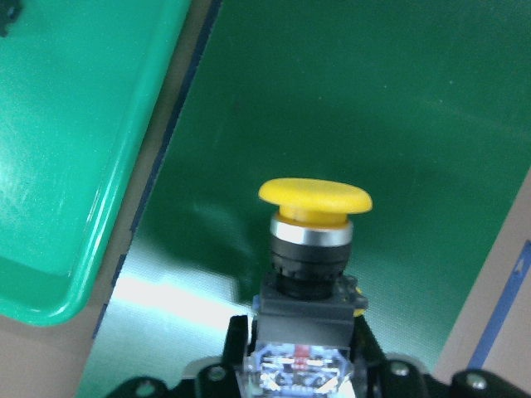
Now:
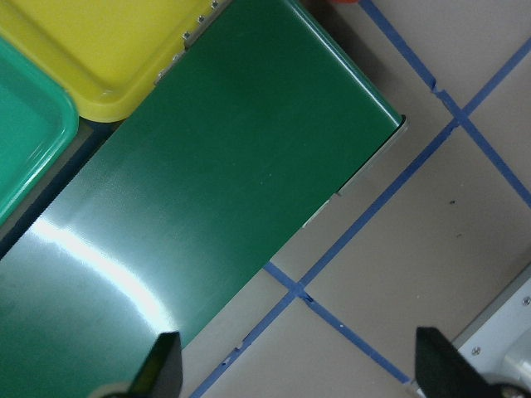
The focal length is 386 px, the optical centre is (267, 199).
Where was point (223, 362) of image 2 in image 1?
[515, 270]
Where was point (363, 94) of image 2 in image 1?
out of view
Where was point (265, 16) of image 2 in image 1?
out of view
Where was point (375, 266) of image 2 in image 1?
out of view
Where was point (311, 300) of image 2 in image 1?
out of view
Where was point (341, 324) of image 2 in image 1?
out of view
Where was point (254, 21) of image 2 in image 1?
out of view
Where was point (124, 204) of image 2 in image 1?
out of view
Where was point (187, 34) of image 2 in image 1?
out of view
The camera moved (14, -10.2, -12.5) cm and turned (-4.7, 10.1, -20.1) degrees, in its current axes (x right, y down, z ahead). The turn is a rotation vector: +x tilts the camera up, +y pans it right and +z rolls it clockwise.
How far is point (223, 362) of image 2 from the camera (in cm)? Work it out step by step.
Same point in image 1: (515, 270)
Lens distortion: small
Without the rotation = (515, 270) rotated by (4.7, -10.1, 20.1) degrees = (396, 295)
Shift in x = 396 - 223 = 173 px
Pixels from centre = 396 - 267 = 129 px
Depth = (focal length * move right - pixels from centre * move ahead) / shift = (386 * 14 - 129 * (-12.5)) / 173 = (5404 - (-1612.5)) / 173 = 7016.5 / 173 = 40.6 cm
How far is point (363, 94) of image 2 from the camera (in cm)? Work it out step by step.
Same point in image 1: out of view, so can't triangulate
Depth by eye ~ 28.5 cm
